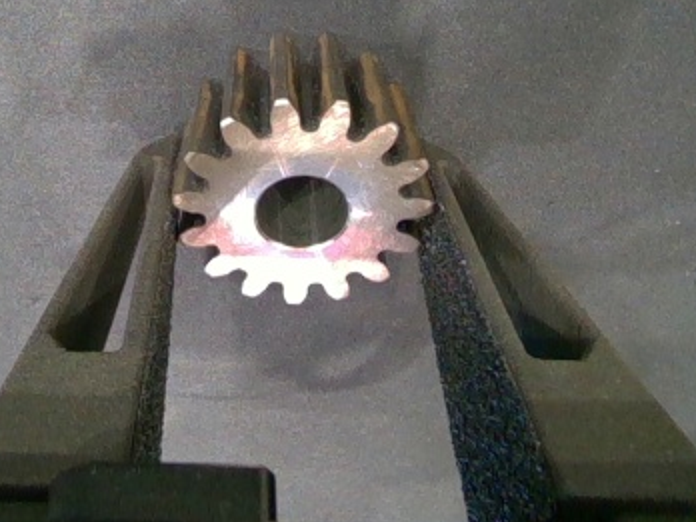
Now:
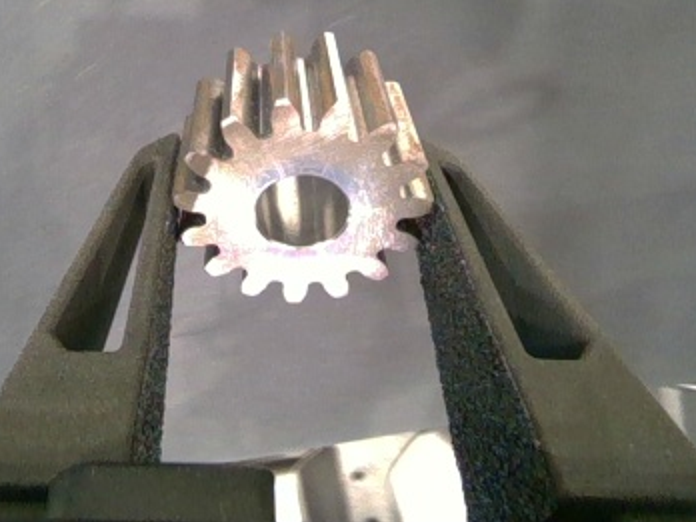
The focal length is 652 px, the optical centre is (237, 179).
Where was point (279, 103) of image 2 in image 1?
moved
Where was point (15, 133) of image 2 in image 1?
[3, 54]
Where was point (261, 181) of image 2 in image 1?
moved
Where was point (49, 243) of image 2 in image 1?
[20, 240]
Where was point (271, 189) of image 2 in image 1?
moved
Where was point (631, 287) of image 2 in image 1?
out of view
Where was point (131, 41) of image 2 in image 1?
out of view
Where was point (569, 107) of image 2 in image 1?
out of view
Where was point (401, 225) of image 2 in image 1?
on the gripper
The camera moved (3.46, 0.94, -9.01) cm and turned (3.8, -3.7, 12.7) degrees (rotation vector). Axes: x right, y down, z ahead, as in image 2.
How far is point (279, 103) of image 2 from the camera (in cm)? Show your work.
In image 1: it moved, so can't triangulate
Estimated depth: about 9.6 cm
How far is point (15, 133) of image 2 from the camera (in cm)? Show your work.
In image 1: (3, 54)
Lens distortion: small
With the camera's turn undone = (3, 54) rotated by (-3.8, 3.7, -12.7) degrees = (35, 148)
Parallax in x = 35 - 15 = 20 px
Pixels from centre = 35 - 237 = -202 px
Depth = (focal length * move right - pixels from centre * move ahead) / parallax = (652 * 3.46 - (-202) * (-9.01)) / 20 = (2255.92 - 1820.02) / 20 = 435.9 / 20 = 21.8 cm
